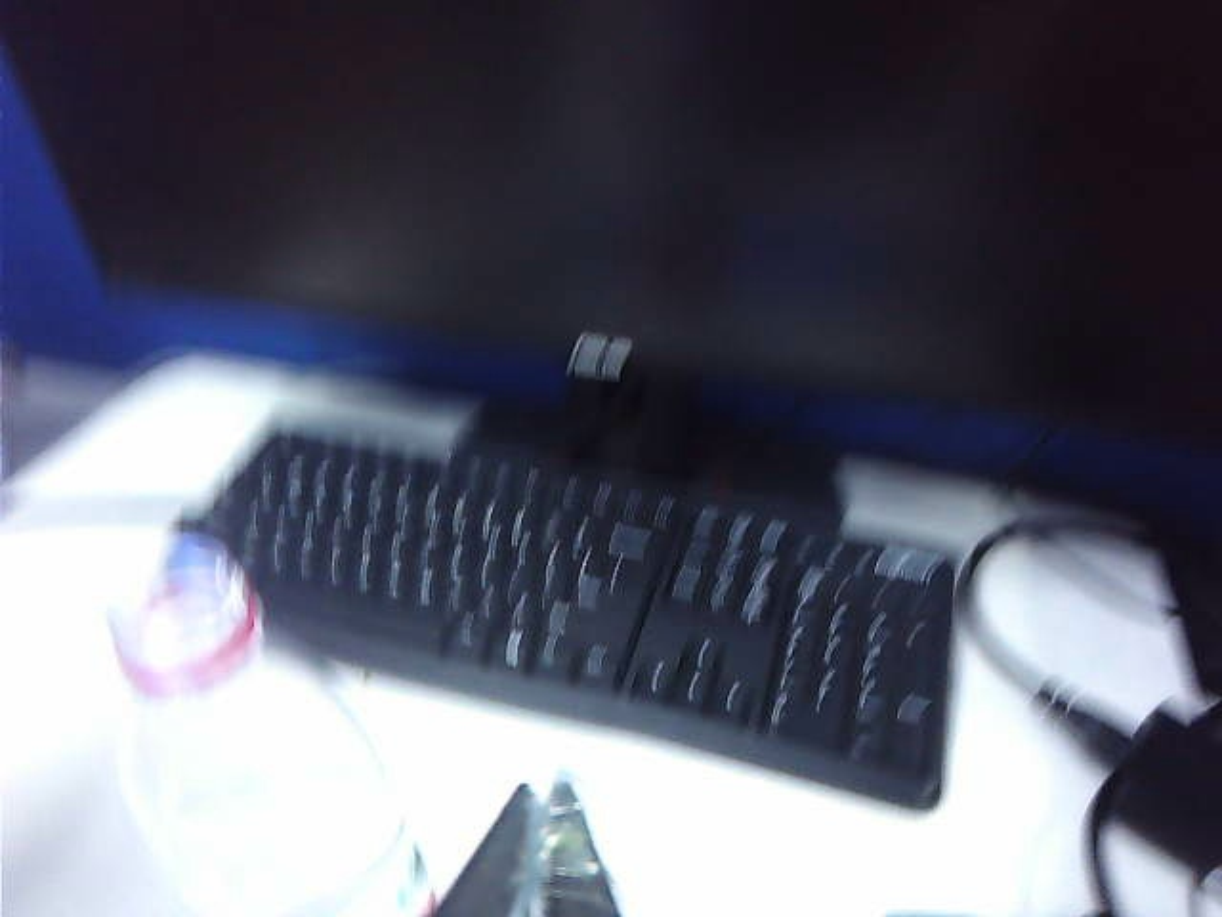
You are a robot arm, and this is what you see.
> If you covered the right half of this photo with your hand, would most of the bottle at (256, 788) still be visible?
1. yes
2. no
1
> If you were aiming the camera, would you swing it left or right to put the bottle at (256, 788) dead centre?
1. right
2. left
2
